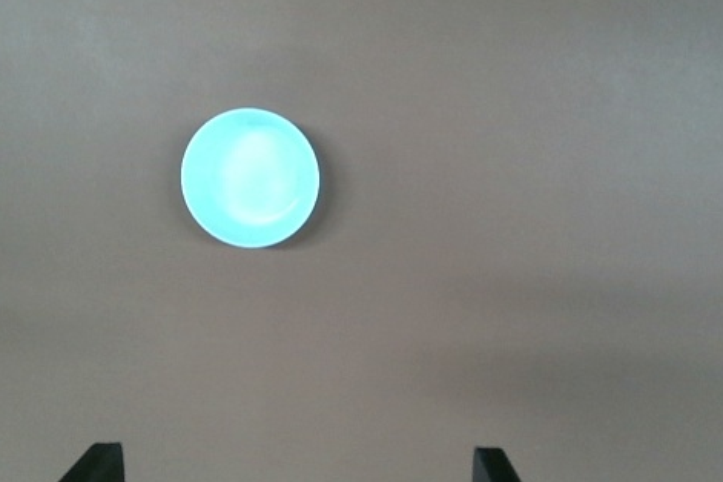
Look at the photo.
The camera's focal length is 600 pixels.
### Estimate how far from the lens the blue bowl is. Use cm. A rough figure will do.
Estimated at 56 centimeters.

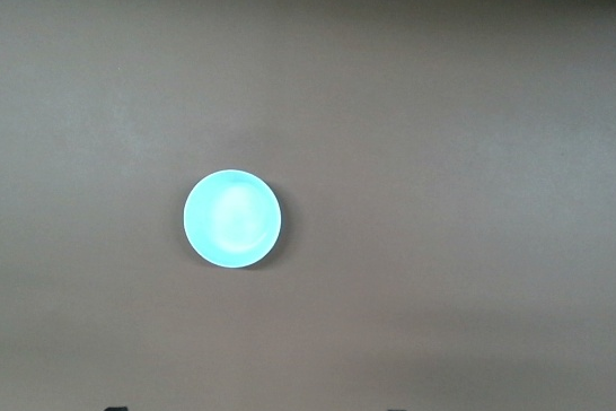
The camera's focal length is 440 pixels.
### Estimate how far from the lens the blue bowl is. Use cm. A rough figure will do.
Estimated at 58 centimeters.

